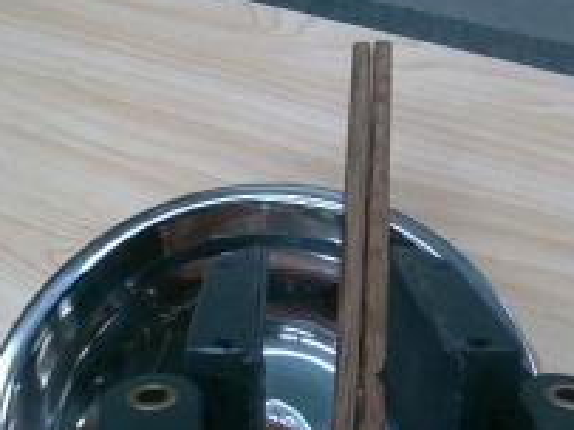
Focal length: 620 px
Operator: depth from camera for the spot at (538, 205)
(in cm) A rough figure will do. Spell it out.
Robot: twenty-four centimetres
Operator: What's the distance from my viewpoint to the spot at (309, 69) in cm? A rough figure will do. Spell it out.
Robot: thirty-one centimetres
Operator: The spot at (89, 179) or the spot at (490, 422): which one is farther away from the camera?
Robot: the spot at (89, 179)
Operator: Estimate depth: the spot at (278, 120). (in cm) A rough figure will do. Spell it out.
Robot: twenty-eight centimetres
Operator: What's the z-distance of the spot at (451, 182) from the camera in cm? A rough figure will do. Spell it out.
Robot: twenty-five centimetres
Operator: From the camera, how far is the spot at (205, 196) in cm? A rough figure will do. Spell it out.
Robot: nineteen centimetres
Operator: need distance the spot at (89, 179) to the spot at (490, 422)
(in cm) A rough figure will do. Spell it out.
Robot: twenty-three centimetres
